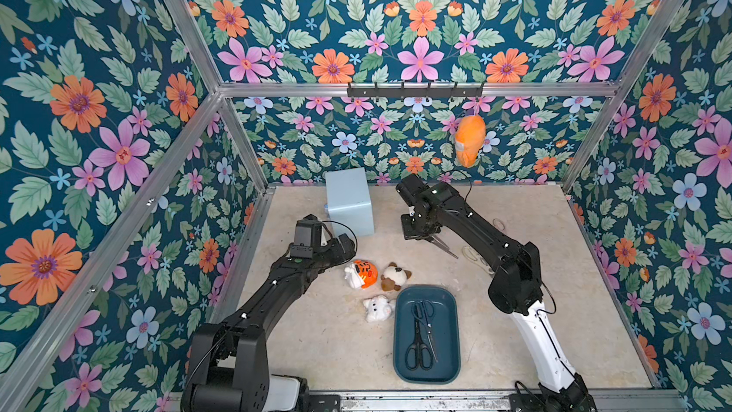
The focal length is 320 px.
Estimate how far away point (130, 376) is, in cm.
67.2
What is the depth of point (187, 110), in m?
0.849
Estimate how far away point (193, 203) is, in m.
0.886
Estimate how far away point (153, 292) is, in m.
0.744
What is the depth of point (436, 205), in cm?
68.2
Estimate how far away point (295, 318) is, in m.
0.905
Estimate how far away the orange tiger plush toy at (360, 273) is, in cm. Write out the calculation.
Real size ≈ 9.8 cm
Opposite edges: (343, 273), (377, 273)
Apparent size = 377 - 343 = 34 px
Distance from the camera = focal length · real size / apparent size = 320 · 9.8 / 34 = 92.2 cm
